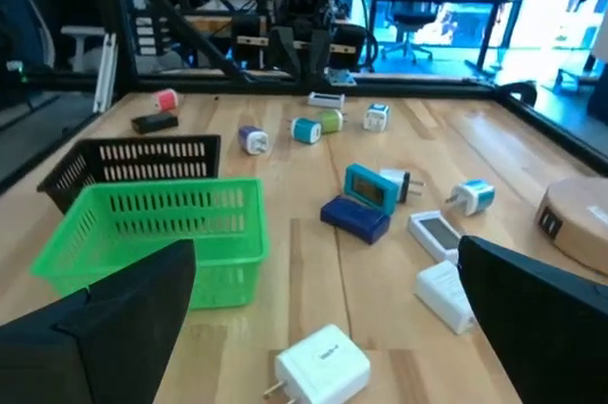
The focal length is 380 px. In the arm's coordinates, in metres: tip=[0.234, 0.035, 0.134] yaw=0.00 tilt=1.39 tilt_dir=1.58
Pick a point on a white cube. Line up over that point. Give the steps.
White cube: pixel (322, 360)
Where the gripper would land: below the picture
Offset right in the picture ≈ 0.001 m
Offset up in the picture ≈ 0.054 m
Picture right, in the arm's axes = (cos(yaw), sin(yaw)) = (cos(0.00), sin(0.00)) = (1.000, 0.000)
Picture up, in the arm's axes = (-sin(yaw), cos(yaw)) = (0.000, 1.000)
Move = offset right · picture right + offset up · picture up = 0.001 · (1.000, 0.000) + 0.054 · (0.000, 1.000) = (0.001, 0.054) m
Target = tip + move = (0.234, 0.035) + (0.001, 0.054) = (0.235, 0.089) m
Distance to move = √(0.001² + 0.054²) = 0.054 m
Lined up to begin with (within 0.02 m)? 0.054 ≥ 0.02, so no
